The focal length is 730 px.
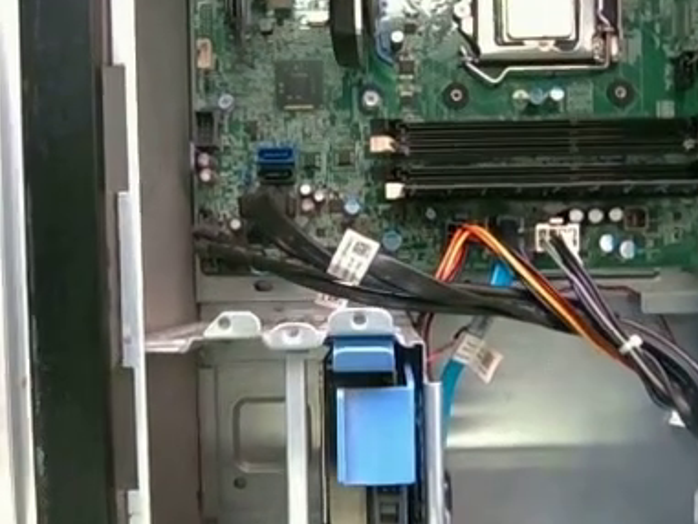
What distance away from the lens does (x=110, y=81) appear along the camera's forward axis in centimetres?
18.5

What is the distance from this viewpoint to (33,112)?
180 millimetres

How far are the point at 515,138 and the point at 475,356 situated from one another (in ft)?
0.331

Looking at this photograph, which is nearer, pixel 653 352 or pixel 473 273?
pixel 653 352

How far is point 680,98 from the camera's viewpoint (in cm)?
33.1

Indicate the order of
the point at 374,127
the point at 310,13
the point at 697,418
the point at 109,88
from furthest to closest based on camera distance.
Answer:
the point at 310,13, the point at 374,127, the point at 697,418, the point at 109,88

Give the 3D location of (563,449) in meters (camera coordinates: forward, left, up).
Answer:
(0.346, -0.105, -0.092)

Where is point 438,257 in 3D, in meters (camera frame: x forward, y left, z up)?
(0.332, -0.041, 0.002)

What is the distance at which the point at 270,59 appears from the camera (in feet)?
1.108

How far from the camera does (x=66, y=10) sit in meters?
0.181

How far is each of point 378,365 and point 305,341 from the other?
2.1cm

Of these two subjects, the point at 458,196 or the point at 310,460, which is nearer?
the point at 310,460

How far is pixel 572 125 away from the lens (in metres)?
0.326

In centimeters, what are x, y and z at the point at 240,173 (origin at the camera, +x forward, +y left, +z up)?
(33.5, 4.9, 4.0)

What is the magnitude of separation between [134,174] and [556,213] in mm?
204

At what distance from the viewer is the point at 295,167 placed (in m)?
0.335

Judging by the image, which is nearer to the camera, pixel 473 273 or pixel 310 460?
pixel 310 460

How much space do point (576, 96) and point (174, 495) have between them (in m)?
0.248

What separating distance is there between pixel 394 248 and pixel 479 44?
99 millimetres

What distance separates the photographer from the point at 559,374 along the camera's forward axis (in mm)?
347

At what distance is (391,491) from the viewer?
0.197 m

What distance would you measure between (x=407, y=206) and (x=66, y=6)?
0.599 ft

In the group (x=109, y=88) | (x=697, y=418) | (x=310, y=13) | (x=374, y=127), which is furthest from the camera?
(x=310, y=13)
